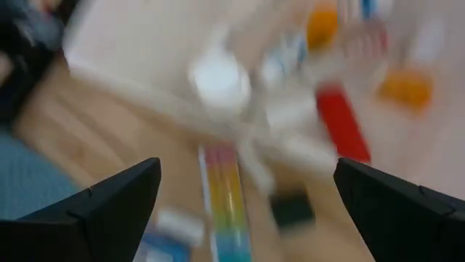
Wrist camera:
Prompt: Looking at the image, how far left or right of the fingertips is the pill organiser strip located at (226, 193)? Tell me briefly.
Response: Measured left/right from the fingertips, the pill organiser strip located at (226, 193) sits 1.8cm left.

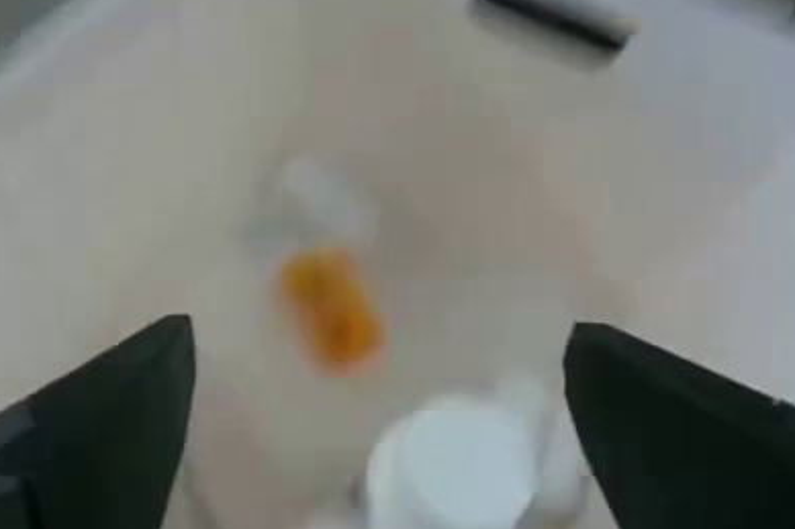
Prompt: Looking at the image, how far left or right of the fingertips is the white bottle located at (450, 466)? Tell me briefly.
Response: Measured left/right from the fingertips, the white bottle located at (450, 466) sits 3.6cm right.

